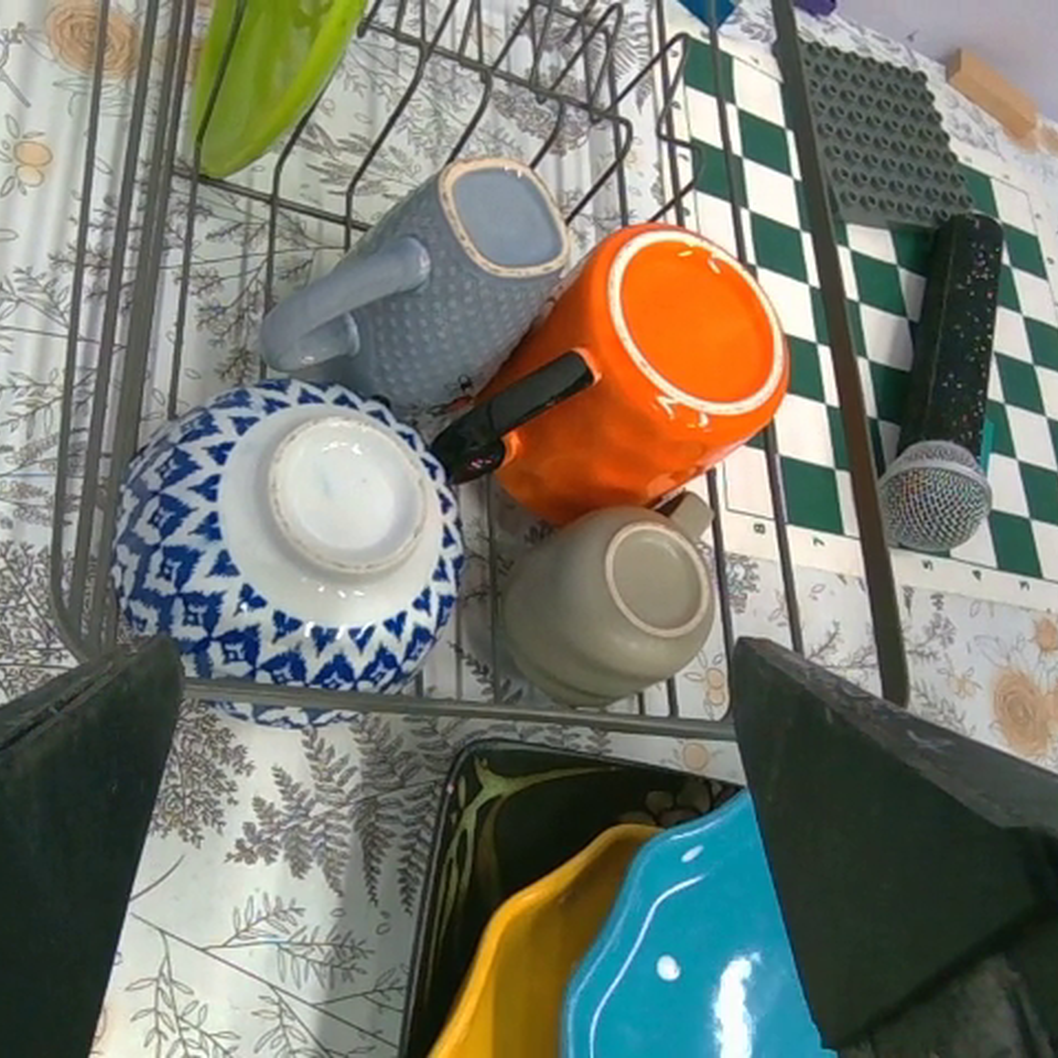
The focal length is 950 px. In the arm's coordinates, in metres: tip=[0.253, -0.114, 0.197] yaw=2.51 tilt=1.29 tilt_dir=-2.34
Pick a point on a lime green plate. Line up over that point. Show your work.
Lime green plate: pixel (265, 89)
Spot straight below the gripper: (208, 792)
Gap right in the picture ≈ -0.018 m, after correcting for the viewing angle (in raw pixels, the point is right of the landing spot)
Gap up in the picture ≈ 0.216 m
Picture right, in the arm's axes = (cos(yaw), sin(yaw)) = (cos(2.51), sin(2.51)) = (-0.807, 0.590)
Picture up, in the arm's axes = (-sin(yaw), cos(yaw)) = (-0.590, -0.807)
Move = gap right × picture right + gap up × picture up = -0.018 × (-0.807, 0.590) + 0.216 × (-0.590, -0.807) = (-0.113, -0.185) m
Goal = tip + move = (0.253, -0.114) + (-0.113, -0.185) = (0.140, -0.299) m
Distance to move = √((-0.113)² + (-0.185)²) = 0.217 m
Lined up before moving (within 0.02 m)? 0.217 ≥ 0.02, so no
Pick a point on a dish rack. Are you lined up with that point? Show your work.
Dish rack: pixel (563, 65)
Spot straight below the gripper: (208, 792)
Gap right in the picture ≈ 0.146 m
Gap up in the picture ≈ 0.378 m
Picture right, in the arm's axes = (cos(yaw), sin(yaw)) = (cos(2.51), sin(2.51)) = (-0.807, 0.590)
Picture up, in the arm's axes = (-sin(yaw), cos(yaw)) = (-0.590, -0.807)
Move = gap right × picture right + gap up × picture up = 0.146 × (-0.807, 0.590) + 0.378 × (-0.590, -0.807) = (-0.341, -0.219) m
Goal = tip + move = (0.253, -0.114) + (-0.341, -0.219) = (-0.088, -0.333) m
Distance to move = √((-0.341)² + (-0.219)²) = 0.405 m
Lined up (within 0.02 m)? 0.405 ≥ 0.02, so no
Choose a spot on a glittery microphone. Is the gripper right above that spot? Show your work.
Glittery microphone: pixel (933, 486)
Spot straight below the gripper: (208, 792)
Gap right in the picture ≈ 0.316 m
Gap up in the picture ≈ 0.151 m
Picture right, in the arm's axes = (cos(yaw), sin(yaw)) = (cos(2.51), sin(2.51)) = (-0.807, 0.590)
Picture up, in the arm's axes = (-sin(yaw), cos(yaw)) = (-0.590, -0.807)
Move = gap right × picture right + gap up × picture up = 0.316 × (-0.807, 0.590) + 0.151 × (-0.590, -0.807) = (-0.344, 0.065) m
Goal = tip + move = (0.253, -0.114) + (-0.344, 0.065) = (-0.091, -0.049) m
Distance to move = √((-0.344)² + 0.065²) = 0.350 m
Lined up (within 0.02 m)? 0.350 ≥ 0.02, so no
